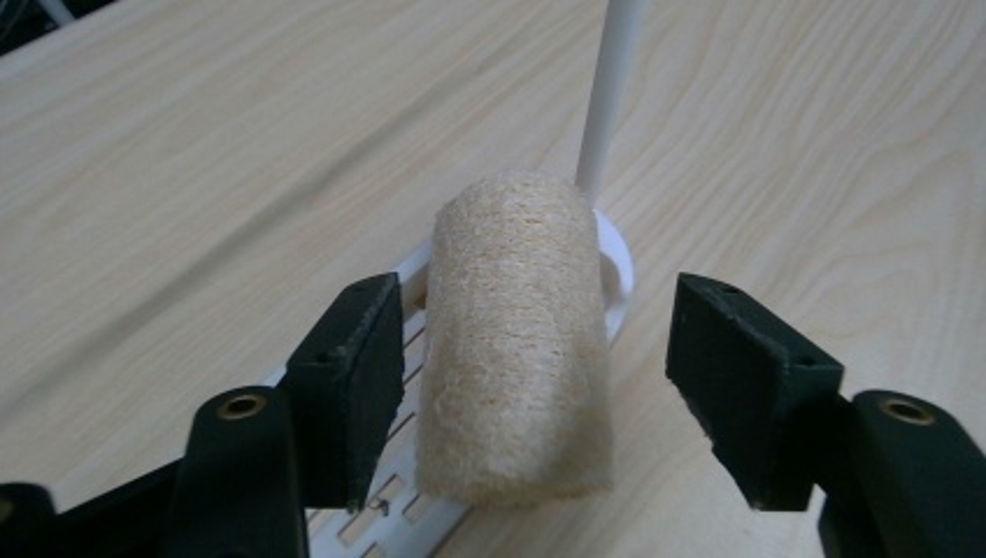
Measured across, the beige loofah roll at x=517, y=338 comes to 4.2 cm.
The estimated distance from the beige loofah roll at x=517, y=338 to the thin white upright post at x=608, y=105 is 6.2 cm.
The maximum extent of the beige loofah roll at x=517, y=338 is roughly 7.9 cm.
